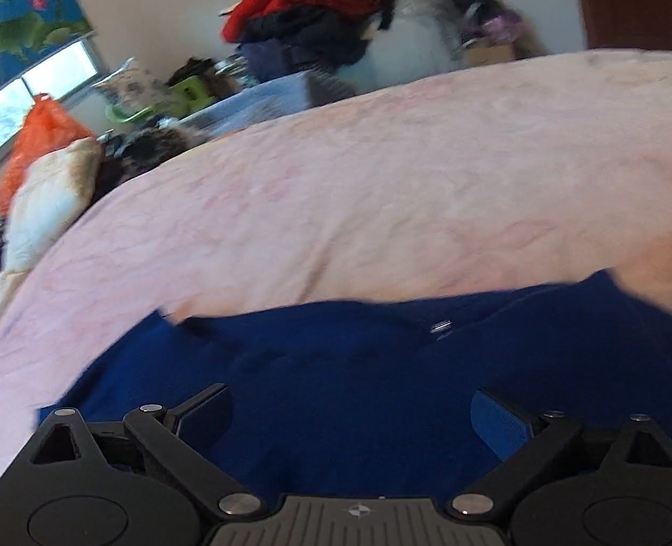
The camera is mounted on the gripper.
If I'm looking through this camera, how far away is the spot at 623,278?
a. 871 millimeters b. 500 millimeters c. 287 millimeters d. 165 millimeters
d
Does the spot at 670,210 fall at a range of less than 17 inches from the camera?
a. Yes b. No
a
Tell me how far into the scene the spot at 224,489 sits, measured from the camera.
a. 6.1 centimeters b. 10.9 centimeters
a
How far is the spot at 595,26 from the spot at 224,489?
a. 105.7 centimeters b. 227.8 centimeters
b
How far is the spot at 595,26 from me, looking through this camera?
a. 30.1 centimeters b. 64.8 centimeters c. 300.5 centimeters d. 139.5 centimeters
d
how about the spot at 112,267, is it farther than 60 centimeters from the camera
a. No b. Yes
a
